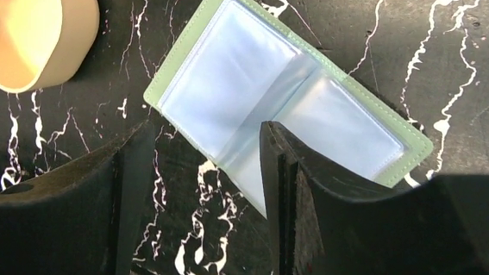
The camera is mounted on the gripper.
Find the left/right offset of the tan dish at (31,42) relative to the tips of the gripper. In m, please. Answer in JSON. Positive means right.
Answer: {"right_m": -0.155}
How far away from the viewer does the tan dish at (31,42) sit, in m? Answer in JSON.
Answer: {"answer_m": 0.288}
